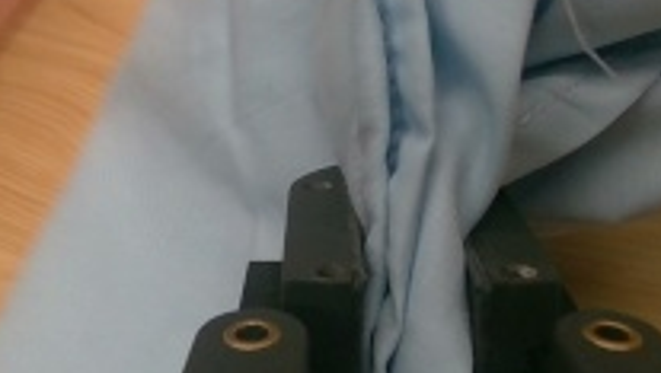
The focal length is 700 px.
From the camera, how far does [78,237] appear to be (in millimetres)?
192

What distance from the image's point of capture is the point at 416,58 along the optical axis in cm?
8.8

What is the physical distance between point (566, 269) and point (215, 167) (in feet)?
0.32

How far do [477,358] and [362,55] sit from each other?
0.132 ft

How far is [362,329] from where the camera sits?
0.08 meters

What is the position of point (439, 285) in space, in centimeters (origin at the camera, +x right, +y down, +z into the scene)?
(1.3, 1.2, 8.2)

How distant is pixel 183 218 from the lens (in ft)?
0.62

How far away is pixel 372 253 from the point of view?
0.09 m

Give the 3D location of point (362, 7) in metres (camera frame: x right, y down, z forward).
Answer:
(0.004, -0.023, 0.091)

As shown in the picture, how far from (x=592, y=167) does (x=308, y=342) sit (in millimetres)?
53

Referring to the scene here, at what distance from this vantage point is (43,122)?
8.74 inches

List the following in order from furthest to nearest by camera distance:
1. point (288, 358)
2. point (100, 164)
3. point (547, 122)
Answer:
point (100, 164) > point (547, 122) > point (288, 358)

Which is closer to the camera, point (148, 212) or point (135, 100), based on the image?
point (148, 212)

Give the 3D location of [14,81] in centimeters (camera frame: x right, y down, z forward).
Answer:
(-10.8, -3.6, 23.8)

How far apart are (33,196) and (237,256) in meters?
0.07

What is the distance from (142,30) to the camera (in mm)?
229

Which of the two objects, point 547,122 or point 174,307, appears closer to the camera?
point 547,122

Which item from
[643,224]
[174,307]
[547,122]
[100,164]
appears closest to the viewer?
[547,122]

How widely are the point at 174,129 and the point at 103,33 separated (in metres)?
0.06

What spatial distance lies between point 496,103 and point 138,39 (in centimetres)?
16.9

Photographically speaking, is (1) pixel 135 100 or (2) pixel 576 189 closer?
(2) pixel 576 189

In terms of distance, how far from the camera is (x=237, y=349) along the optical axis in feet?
0.23

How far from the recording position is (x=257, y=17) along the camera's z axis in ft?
0.64
